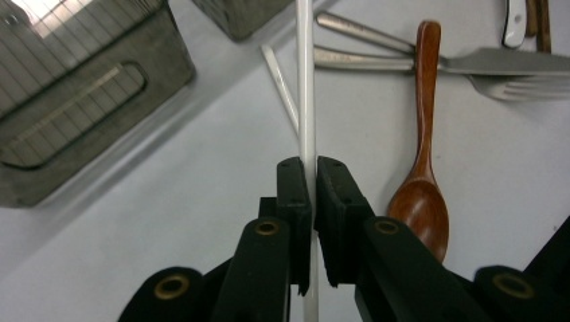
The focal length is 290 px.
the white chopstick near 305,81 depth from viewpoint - 90mm
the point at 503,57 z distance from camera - 219mm
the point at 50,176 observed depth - 180mm
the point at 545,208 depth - 212mm
